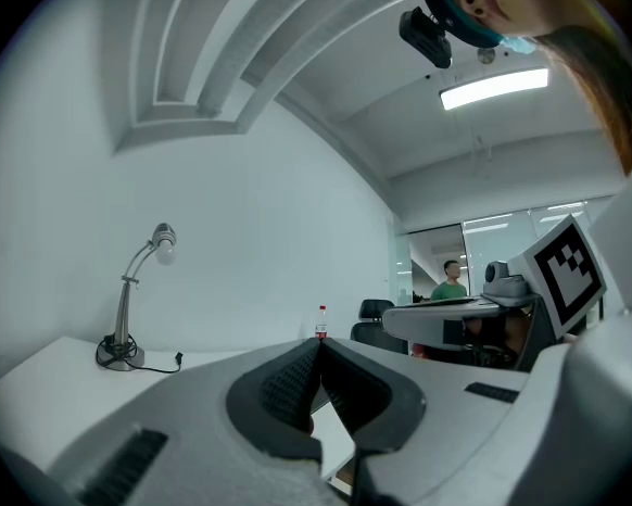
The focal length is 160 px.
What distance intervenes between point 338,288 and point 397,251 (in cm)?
144.8

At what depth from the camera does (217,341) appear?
569mm

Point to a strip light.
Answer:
(493,87)

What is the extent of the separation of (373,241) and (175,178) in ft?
5.407

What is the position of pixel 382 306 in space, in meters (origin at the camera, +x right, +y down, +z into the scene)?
(0.610, 0.490, 1.391)

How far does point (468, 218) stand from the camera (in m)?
1.916

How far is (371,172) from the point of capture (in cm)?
233.6

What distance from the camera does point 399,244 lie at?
7.309ft

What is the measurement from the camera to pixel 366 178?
2196 millimetres

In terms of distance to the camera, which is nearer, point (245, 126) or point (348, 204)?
point (245, 126)

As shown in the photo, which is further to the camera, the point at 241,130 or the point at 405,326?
the point at 241,130

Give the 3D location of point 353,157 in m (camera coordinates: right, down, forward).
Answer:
(0.494, -1.275, 2.001)

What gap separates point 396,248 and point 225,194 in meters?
2.148

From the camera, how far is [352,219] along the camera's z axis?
1.423 meters

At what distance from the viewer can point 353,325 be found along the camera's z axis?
1230 mm

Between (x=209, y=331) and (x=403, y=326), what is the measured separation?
27.99 inches

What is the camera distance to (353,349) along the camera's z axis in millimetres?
86

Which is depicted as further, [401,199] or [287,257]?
[401,199]
